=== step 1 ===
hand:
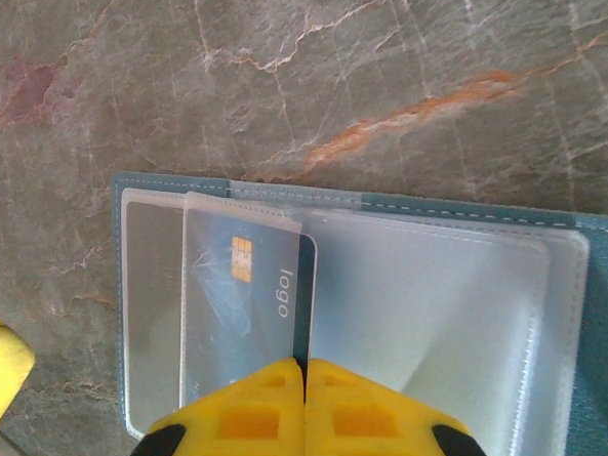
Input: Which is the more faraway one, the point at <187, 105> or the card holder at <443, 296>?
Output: The point at <187, 105>, it's more distant.
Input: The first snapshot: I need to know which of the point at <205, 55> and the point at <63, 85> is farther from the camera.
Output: The point at <63, 85>, I'd say.
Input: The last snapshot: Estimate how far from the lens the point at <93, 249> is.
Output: The depth is 0.171 meters.
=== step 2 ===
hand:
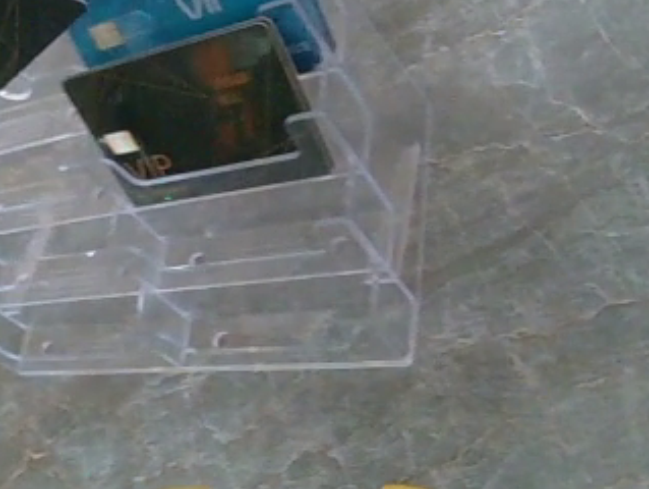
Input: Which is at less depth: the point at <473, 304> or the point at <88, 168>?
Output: It looks like the point at <473, 304> is nearer.
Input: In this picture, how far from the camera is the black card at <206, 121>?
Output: It's roughly 0.257 meters from the lens.
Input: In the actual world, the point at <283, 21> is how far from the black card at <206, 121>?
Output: Roughly 0.045 meters.
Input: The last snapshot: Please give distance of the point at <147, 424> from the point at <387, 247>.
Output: About 0.120 meters, straight-line.
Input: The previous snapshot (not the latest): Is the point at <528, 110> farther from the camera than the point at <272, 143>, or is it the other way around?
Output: The point at <272, 143>, I'd say.
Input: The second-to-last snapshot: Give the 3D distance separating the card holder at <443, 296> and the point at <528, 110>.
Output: Roughly 0.043 meters in a straight line.
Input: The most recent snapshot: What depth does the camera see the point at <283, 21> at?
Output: Estimated at 0.232 meters.
